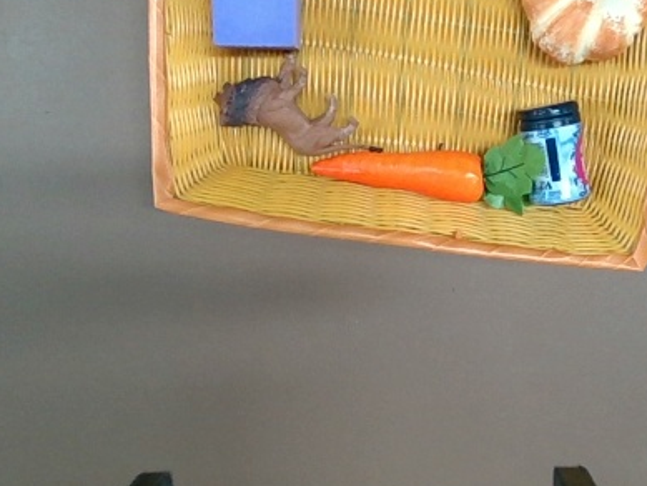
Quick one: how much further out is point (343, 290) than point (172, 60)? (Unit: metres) Roughly 0.080 m.
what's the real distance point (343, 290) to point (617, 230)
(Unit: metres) It's about 0.241 m.
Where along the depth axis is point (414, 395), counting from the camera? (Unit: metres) 0.592 m or so.
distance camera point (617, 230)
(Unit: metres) 0.505 m, roughly.
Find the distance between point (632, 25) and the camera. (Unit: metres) Close to 0.458 m.
